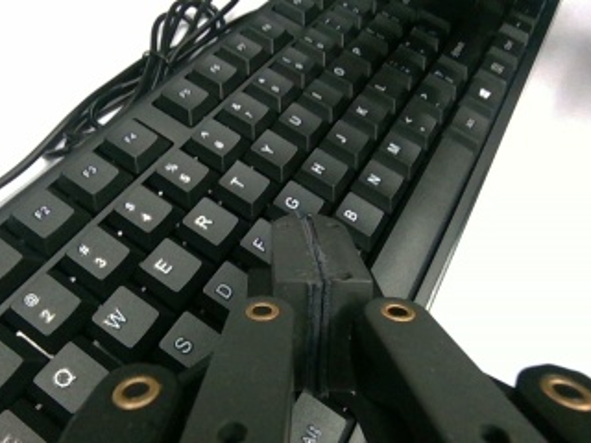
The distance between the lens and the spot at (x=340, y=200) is 15 centimetres.
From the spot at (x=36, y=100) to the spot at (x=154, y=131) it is 7 centimetres.
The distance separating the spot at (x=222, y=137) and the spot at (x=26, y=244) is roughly 7 centimetres.
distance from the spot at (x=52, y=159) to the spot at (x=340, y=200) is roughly 11 centimetres
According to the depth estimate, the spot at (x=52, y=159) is 14 centimetres from the camera.
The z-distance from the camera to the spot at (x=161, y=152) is 14 centimetres.
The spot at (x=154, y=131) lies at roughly 14 centimetres from the camera.
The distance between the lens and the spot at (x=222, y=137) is 14 centimetres.
